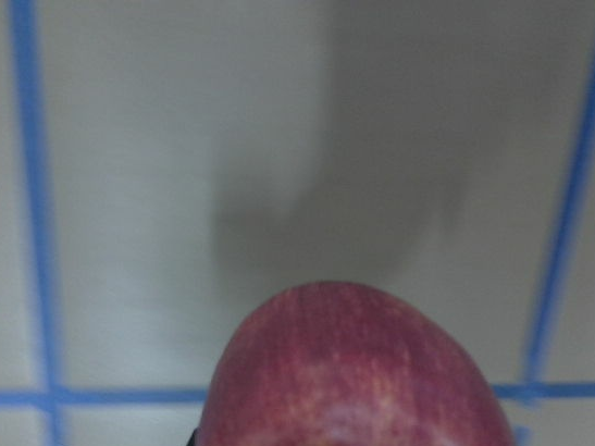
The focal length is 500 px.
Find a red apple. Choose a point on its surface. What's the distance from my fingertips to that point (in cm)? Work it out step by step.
Where the fingertips would meet: at (340, 444), depth: about 16.0 cm
Red apple: at (347, 412), depth: about 11.3 cm
Ahead = object depth - fingertip depth = 11.3 - 16.0 = -4.7 cm
Right of the fingertips: about -0.2 cm
Down from the fingertips: about -2.4 cm
Distance = sqrt(ahead^2 + right^2 + down^2) = sqrt((-4.7)^2 + (-0.2)^2 + (-2.4)^2) = 5.3 cm
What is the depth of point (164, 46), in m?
0.210
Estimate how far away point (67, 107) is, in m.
0.214
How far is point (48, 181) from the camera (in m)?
0.222
